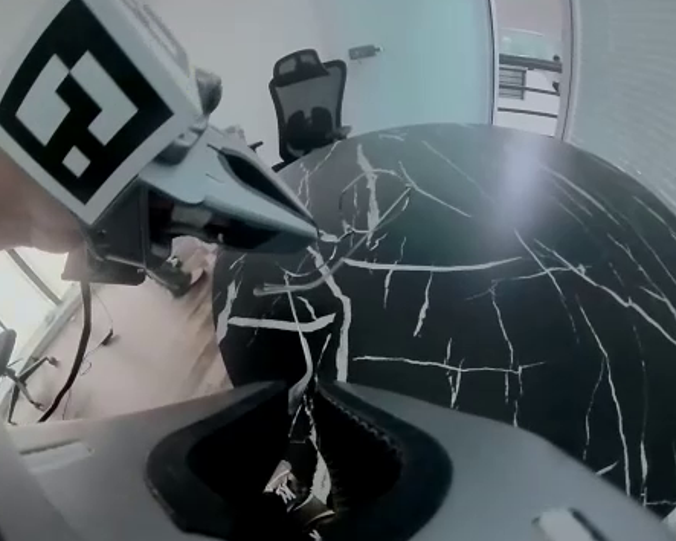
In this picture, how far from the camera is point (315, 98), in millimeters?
1183 millimeters
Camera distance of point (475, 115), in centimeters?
129.1 centimeters
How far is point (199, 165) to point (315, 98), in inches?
57.7 inches
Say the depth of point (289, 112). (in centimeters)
127.6 centimeters
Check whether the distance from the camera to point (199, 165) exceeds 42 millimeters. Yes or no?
yes
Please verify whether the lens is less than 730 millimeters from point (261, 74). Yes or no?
no
